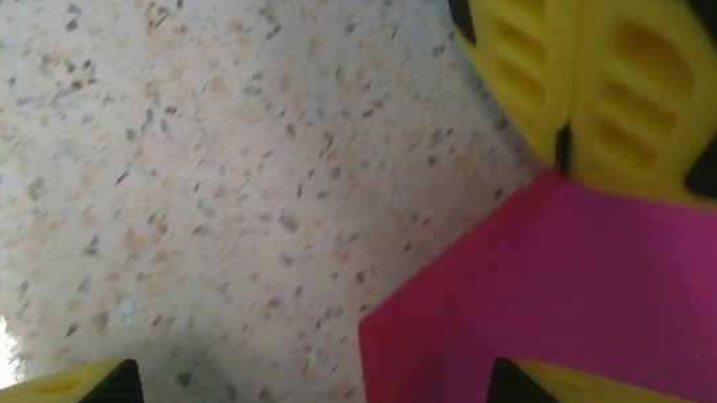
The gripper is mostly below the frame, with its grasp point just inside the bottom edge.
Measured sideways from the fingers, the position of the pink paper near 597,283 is 3 inches to the right.
